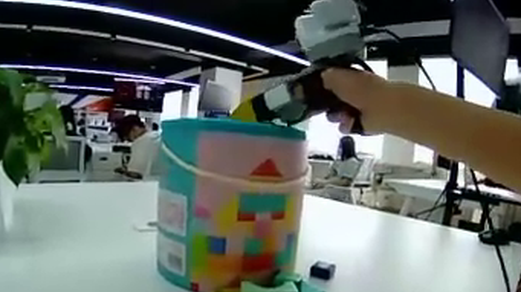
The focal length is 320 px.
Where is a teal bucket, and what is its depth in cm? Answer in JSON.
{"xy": [232, 202], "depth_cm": 34.7}
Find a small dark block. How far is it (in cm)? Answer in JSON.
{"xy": [321, 271], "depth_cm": 44.0}
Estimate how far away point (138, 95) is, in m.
3.377
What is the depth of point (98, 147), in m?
3.015
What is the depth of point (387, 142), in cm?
477.5
